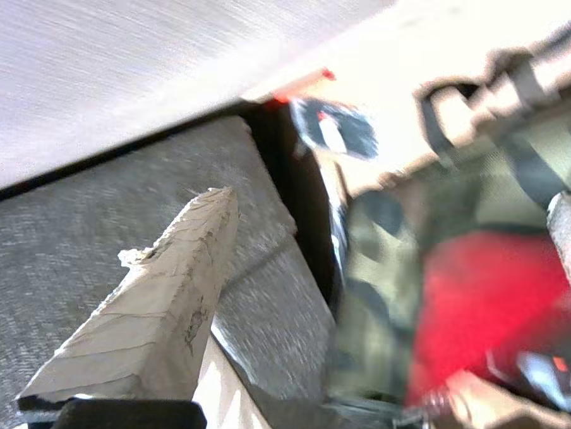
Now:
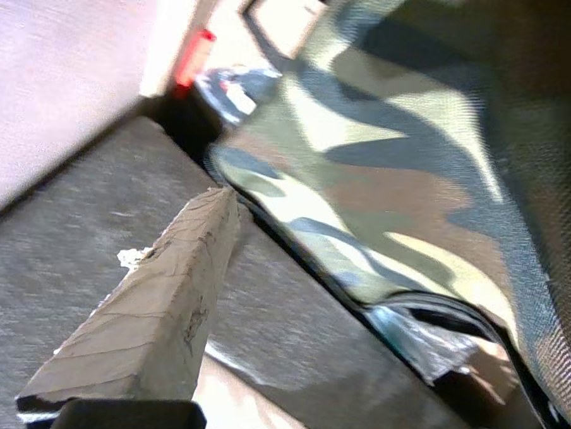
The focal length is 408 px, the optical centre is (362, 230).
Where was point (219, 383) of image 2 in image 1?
[217, 369]
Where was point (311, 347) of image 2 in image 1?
[304, 362]
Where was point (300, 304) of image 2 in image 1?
[308, 320]
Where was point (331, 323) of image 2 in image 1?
[327, 346]
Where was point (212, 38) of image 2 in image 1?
[331, 77]
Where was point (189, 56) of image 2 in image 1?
[302, 84]
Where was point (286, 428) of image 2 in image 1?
out of view
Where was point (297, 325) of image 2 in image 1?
[299, 338]
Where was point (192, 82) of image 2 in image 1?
[287, 101]
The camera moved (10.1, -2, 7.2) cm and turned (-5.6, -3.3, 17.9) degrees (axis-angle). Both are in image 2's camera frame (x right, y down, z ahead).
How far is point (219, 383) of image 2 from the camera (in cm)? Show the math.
Same point in image 1: (217, 369)
Lens distortion: small
With the camera's turn undone = (217, 369) rotated by (5.6, 3.3, -17.9) degrees = (288, 357)
Disparity in x = 288 - 219 = 69 px
Pixels from centre = 288 - 362 = -74 px
Depth = (focal length · move right - pixels from centre · move ahead) / disparity = (408 · 10.1 - (-74) · 7.2) / 69 = (4120.8 - (-532.8)) / 69 = 4653.6 / 69 = 67.4 cm
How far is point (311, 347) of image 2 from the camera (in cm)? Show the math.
Same point in image 1: (304, 362)
Lens distortion: small
With the camera's turn undone = (304, 362) rotated by (5.6, 3.3, -17.9) degrees = (365, 327)
Disparity in x = 365 - 311 = 54 px
Pixels from centre = 365 - 362 = 3 px
Depth = (focal length · move right - pixels from centre · move ahead) / disparity = (408 · 10.1 - 3 · 7.2) / 54 = (4120.8 - 21.6) / 54 = 4099.2 / 54 = 75.9 cm
